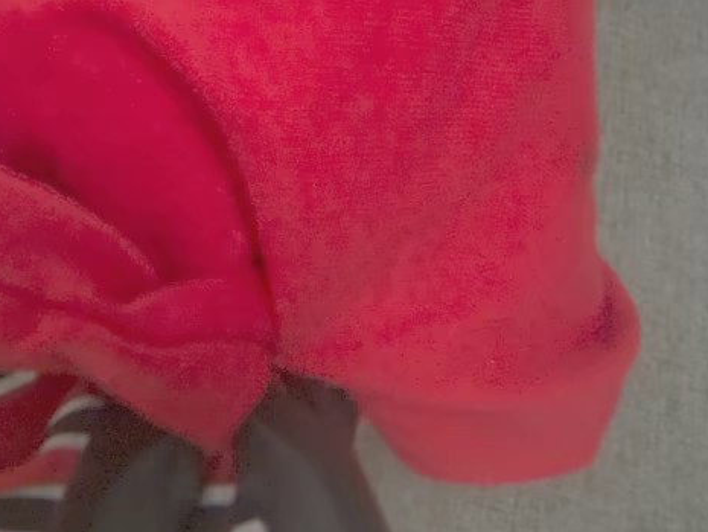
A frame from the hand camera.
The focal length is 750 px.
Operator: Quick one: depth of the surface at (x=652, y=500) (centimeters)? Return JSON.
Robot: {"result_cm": 17.2}
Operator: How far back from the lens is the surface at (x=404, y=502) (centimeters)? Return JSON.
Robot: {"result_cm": 15.3}
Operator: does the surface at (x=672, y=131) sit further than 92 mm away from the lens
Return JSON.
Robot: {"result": true}
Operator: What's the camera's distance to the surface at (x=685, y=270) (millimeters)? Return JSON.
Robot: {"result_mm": 198}
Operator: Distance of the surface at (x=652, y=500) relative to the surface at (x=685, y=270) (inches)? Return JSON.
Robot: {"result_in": 2.3}
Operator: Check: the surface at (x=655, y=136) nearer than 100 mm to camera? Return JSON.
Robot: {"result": false}
